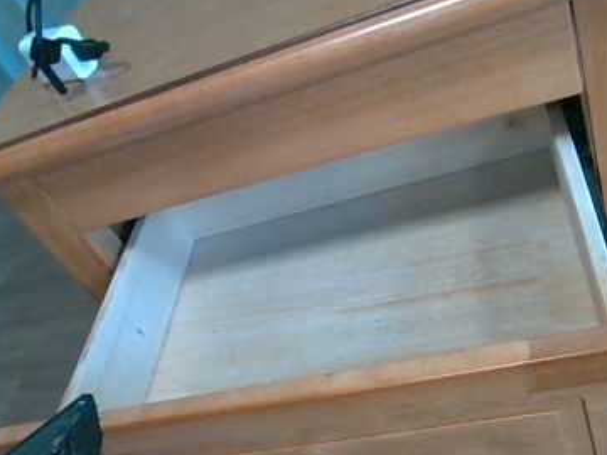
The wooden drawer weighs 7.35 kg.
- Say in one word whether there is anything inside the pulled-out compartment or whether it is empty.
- Empty
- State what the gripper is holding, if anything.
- Nothing visible
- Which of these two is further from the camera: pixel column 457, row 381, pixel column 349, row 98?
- That would be pixel column 349, row 98.
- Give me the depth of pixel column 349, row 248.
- 0.551 meters from the camera.
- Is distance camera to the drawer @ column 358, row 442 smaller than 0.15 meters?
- No
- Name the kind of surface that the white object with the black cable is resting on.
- A brown wooden tabletop
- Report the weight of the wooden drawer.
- The wooden drawer weighs 7.35 kg.
